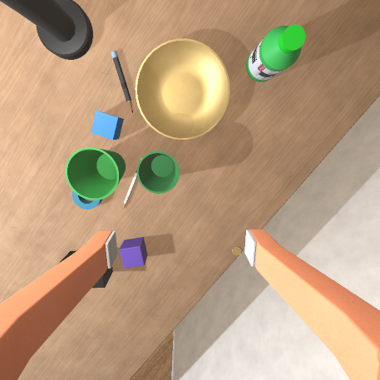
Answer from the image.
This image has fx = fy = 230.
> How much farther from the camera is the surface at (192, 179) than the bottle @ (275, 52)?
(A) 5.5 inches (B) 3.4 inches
A
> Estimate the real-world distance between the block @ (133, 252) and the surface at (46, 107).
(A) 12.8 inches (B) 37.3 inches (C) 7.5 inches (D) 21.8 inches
A
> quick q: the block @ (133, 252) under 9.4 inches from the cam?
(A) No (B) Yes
A
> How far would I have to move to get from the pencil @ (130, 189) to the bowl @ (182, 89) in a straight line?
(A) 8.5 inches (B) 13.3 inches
A
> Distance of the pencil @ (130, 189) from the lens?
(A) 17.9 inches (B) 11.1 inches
A
